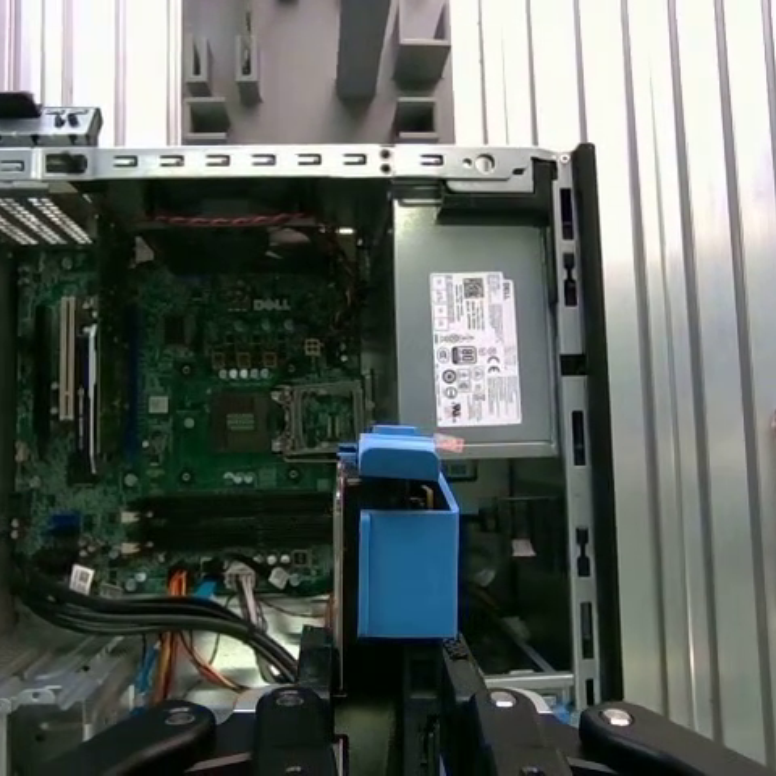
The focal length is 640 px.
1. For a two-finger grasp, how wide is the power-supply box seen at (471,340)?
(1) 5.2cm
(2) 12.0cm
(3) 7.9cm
3
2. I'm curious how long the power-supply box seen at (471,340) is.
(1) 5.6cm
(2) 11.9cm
2
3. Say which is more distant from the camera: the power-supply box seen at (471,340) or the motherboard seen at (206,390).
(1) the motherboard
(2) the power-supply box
1
